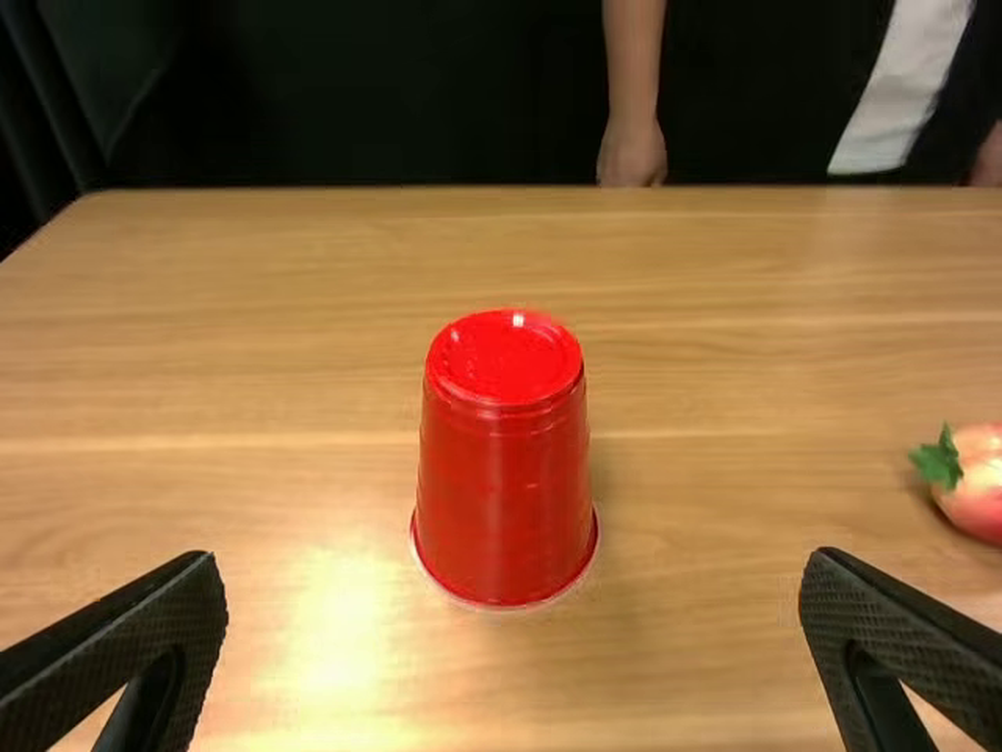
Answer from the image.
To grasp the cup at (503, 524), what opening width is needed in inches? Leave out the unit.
2.8

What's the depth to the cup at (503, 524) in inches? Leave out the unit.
9.9

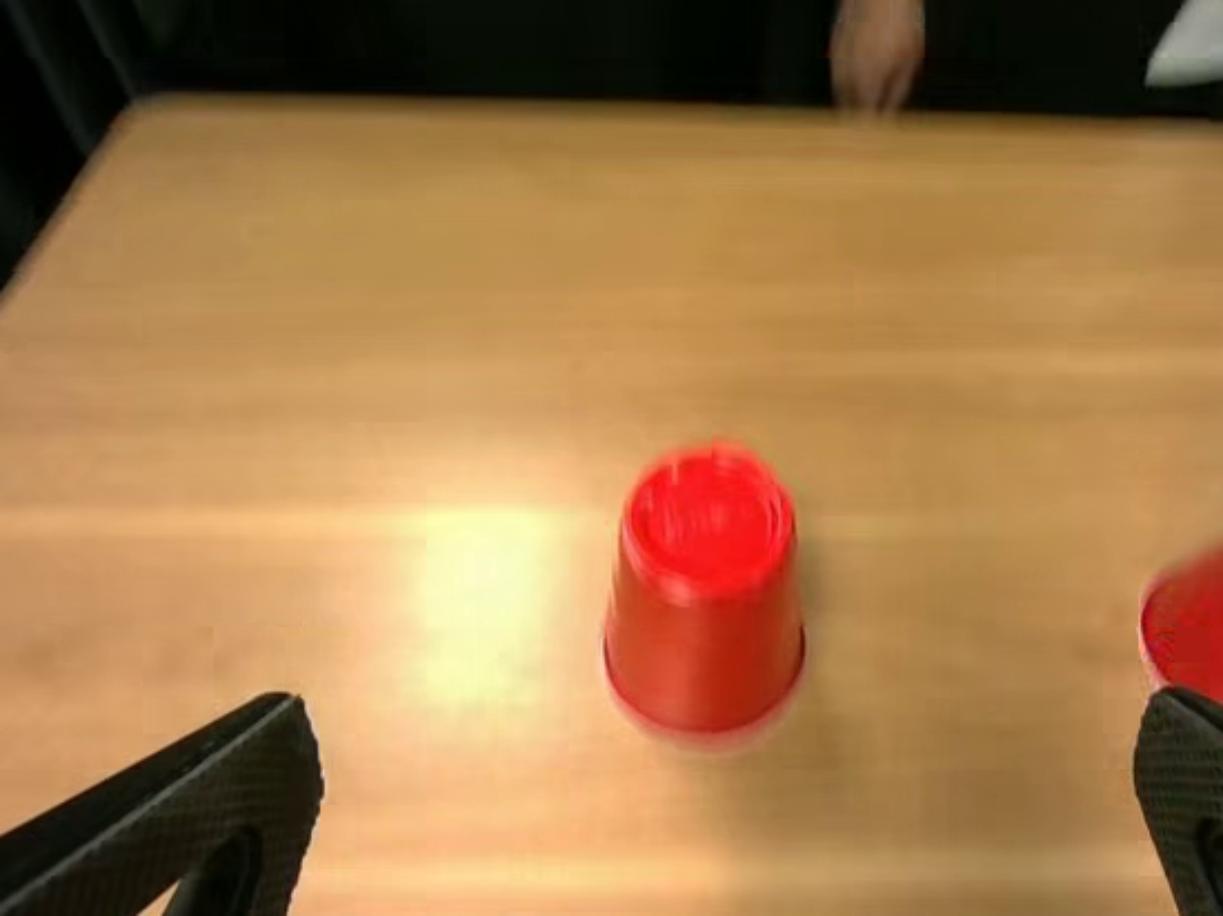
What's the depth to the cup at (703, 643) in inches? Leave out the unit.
12.7

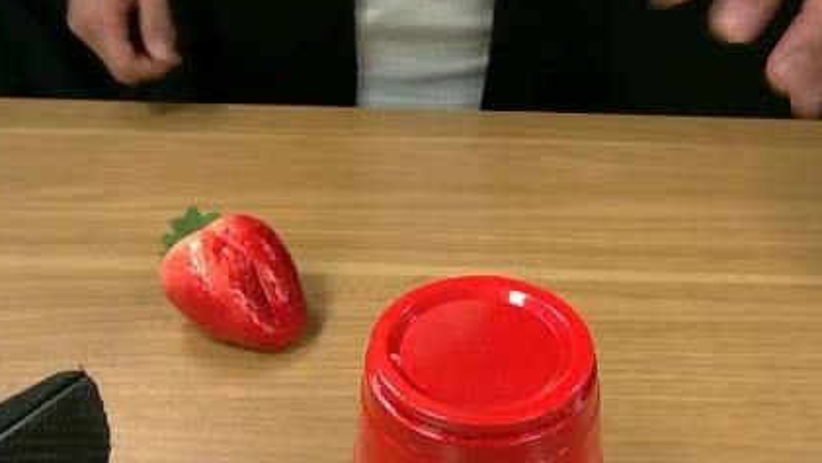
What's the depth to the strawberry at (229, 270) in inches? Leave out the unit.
14.2

